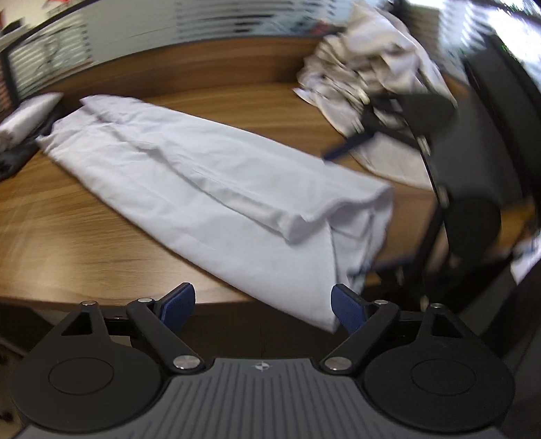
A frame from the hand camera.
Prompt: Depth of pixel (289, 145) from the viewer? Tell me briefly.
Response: That's 40.4 cm.

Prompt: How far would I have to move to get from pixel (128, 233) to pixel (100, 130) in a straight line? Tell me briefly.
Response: I get 28.1 cm.

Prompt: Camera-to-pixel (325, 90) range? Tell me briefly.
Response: About 53.5 cm from the camera.

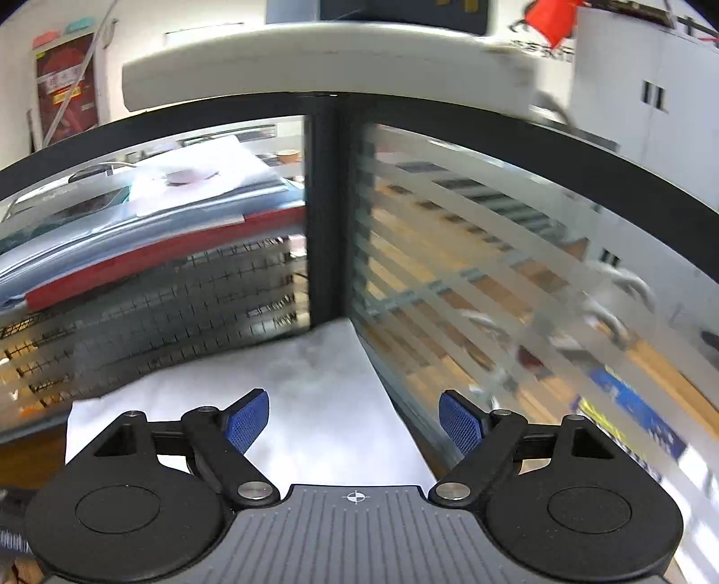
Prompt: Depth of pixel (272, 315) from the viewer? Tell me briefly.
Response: That's 31.6 cm.

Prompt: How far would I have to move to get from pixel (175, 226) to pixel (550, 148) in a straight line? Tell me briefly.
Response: I get 24.8 cm.

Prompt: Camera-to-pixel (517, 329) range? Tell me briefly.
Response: About 16.8 cm from the camera.

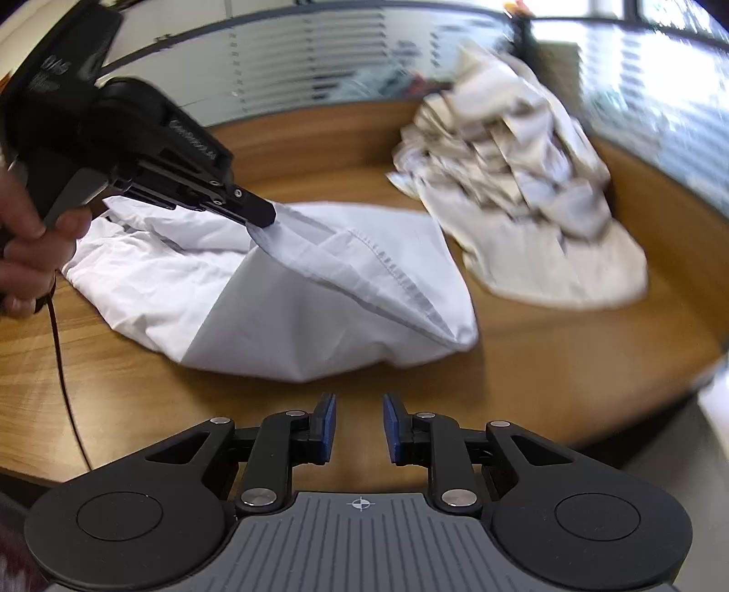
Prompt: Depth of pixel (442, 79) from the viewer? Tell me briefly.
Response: That's 55.1 cm.

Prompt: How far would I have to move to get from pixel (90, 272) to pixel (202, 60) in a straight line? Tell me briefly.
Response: I get 43.3 cm.

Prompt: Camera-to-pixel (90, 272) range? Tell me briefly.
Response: About 37.8 cm from the camera.

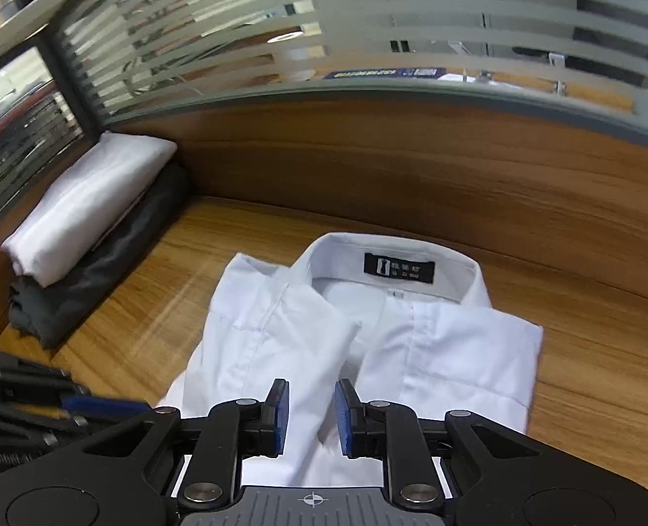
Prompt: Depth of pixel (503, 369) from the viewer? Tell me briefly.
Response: That's 17.9 cm.

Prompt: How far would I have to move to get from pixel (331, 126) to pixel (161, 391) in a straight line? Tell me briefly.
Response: I get 26.4 cm.

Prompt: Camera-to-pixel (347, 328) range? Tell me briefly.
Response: About 22.5 cm from the camera.

